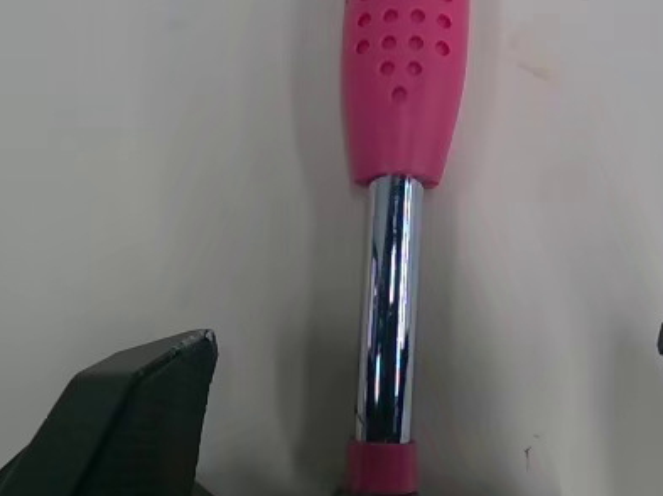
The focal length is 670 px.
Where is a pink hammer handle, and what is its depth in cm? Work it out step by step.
Pixel: (407, 5)
Edges: (344, 29), (466, 33)
Size in the image = sqrt((466 - 344)^2 + (33 - 29)^2) = 122 px
True size: about 2.2 cm
Depth = focal length * true size / size in the image = 670 * 2.2 / 122 = 12.1 cm
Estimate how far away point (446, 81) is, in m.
0.119
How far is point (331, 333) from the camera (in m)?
0.126
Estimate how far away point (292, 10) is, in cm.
13.9
